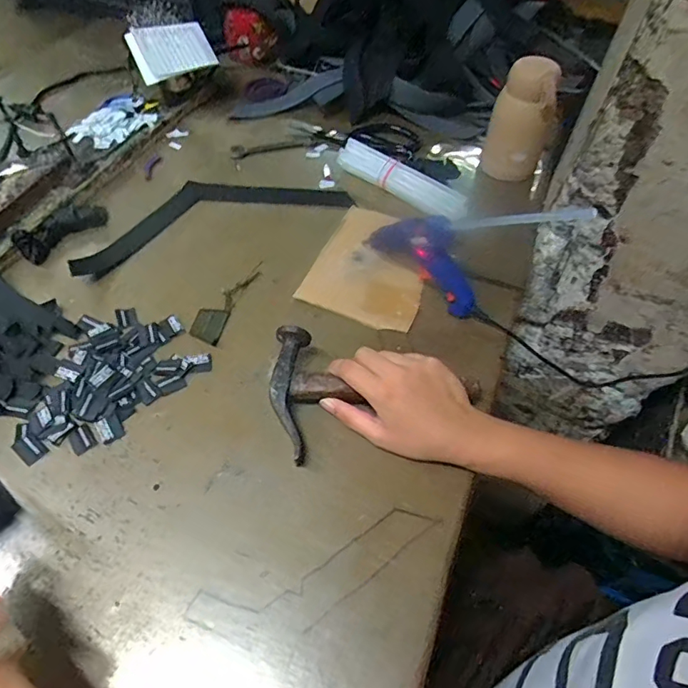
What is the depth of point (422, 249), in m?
0.483
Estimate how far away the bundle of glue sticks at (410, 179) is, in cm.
62.8
